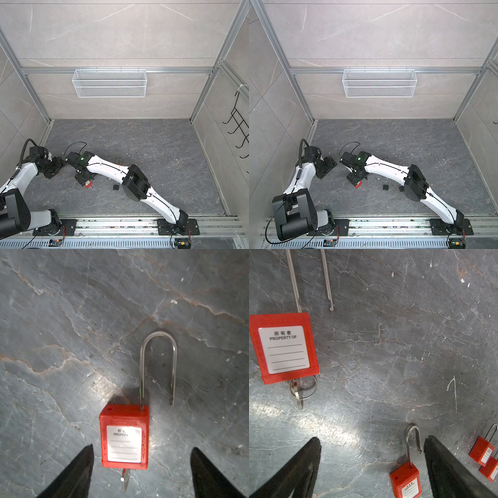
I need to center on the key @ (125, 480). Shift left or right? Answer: Easy: left.
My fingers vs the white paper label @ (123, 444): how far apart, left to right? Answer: Approximately 1.3 cm left.
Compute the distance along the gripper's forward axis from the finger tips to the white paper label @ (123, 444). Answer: Close to 1.5 cm.
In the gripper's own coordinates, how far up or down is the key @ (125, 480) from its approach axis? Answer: Jog 6.8 cm down.
